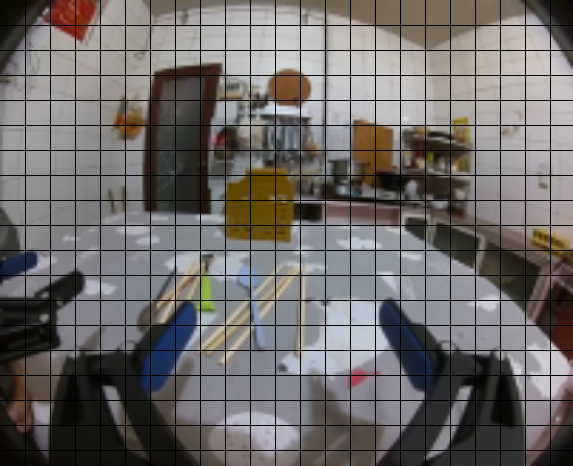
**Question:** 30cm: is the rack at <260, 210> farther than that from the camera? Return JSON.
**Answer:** {"result": true}

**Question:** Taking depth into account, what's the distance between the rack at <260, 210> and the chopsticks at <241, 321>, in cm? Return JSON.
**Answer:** {"result_cm": 30}

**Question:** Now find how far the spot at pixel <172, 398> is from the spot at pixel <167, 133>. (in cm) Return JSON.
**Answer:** {"result_cm": 199}

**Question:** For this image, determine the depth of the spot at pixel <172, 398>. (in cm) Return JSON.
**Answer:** {"result_cm": 12}

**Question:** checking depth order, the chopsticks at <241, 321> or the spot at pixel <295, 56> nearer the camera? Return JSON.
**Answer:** {"result": "chopsticks at <241, 321>"}

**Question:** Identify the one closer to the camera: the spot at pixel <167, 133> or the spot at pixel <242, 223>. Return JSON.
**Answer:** {"result": "spot at pixel <242, 223>"}

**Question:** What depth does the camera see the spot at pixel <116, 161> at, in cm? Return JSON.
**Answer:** {"result_cm": 141}

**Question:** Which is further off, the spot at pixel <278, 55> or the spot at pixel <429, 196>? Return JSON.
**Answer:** {"result": "spot at pixel <429, 196>"}

